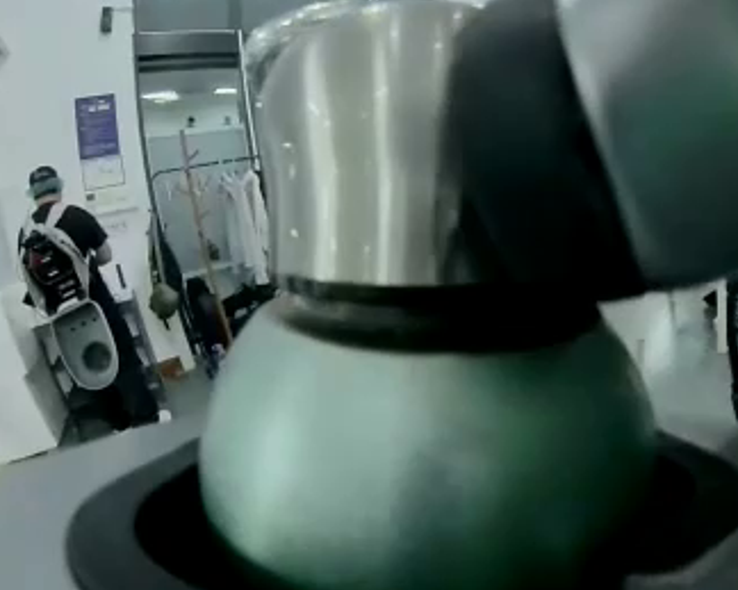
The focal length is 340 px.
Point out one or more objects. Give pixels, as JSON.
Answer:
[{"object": "steel lid", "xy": [358, 153]}]

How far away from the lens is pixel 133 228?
2.358 metres

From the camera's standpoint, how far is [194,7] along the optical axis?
2404 mm

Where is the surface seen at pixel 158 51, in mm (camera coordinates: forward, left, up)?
(2275, 1848, 1938)

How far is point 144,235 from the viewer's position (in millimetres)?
2411

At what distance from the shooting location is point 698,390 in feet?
4.304

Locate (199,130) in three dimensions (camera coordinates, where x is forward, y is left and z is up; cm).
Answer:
(269.7, 152.2, 137.3)

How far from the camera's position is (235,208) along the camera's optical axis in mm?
2607

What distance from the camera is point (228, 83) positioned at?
2.733 meters

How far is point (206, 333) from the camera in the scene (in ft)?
8.534

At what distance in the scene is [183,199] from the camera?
8.688 ft

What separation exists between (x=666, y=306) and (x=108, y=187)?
4288 millimetres
